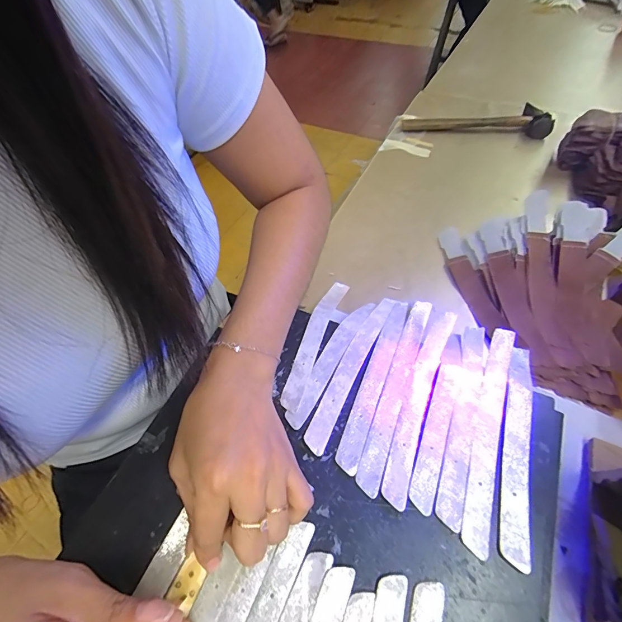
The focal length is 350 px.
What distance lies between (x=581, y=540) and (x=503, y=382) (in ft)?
0.42

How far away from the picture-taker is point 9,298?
0.558 ft

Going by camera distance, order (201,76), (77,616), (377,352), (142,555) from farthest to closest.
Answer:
1. (377,352)
2. (142,555)
3. (201,76)
4. (77,616)

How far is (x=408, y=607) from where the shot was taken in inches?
8.58

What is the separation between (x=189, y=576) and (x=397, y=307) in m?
0.29

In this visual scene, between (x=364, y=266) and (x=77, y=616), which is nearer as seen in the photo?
(x=77, y=616)

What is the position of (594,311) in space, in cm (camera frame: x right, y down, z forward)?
(30.2, 0.1, 36.9)

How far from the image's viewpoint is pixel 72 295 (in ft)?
0.61

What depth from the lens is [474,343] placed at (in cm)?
33.8

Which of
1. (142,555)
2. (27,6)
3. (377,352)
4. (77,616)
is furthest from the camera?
(377,352)

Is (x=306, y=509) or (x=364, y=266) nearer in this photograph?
(x=306, y=509)

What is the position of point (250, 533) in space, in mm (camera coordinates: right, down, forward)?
(-35, 128, 199)

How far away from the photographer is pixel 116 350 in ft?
0.70

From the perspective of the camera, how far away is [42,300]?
17.9 cm

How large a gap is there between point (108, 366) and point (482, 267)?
39.7 cm

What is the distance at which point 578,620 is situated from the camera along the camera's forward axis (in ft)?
0.80

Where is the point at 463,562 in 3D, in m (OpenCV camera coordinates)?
(0.101, 0.167, 0.230)

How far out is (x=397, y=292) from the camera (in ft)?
1.38

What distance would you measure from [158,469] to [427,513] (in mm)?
206

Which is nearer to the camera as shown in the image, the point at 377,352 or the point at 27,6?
the point at 27,6

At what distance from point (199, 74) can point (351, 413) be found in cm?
26.5

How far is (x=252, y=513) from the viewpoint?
0.665 feet

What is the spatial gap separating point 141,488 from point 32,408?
0.12 metres
